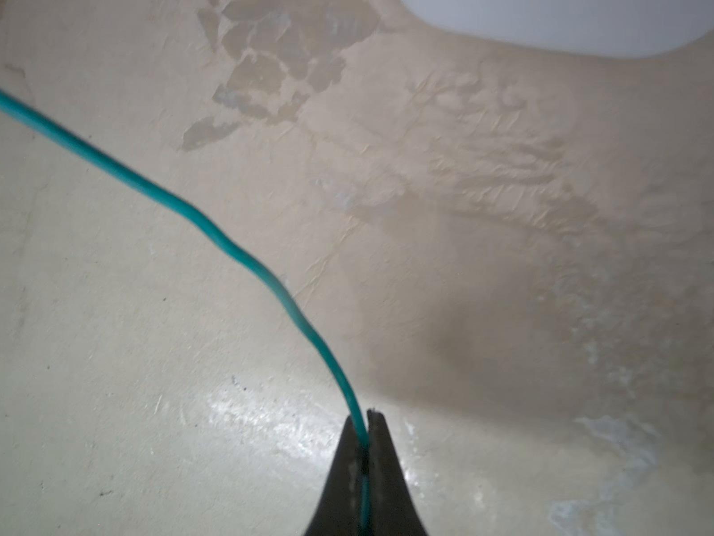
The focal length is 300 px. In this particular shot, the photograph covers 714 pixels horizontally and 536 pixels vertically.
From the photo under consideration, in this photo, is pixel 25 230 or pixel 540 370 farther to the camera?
pixel 25 230

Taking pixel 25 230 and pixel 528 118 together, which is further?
pixel 25 230

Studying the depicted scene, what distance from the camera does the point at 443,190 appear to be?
13.7 centimetres

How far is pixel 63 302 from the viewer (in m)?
0.172

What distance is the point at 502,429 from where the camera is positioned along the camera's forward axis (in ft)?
0.428

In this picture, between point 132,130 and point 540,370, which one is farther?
point 132,130

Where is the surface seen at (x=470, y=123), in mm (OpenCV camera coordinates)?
(52, -62, 136)

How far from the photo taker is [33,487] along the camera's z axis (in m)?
0.172

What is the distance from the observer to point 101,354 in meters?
0.167

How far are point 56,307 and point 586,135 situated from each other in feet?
0.923

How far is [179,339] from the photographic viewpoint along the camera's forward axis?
0.521 feet

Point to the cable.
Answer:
(218,237)

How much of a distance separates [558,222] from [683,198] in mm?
48

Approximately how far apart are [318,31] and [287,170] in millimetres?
67

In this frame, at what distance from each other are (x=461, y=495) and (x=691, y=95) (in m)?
0.186

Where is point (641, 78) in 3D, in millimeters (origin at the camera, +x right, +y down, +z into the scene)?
(121, -75, 124)

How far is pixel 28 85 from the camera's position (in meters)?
0.180

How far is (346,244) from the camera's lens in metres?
0.144
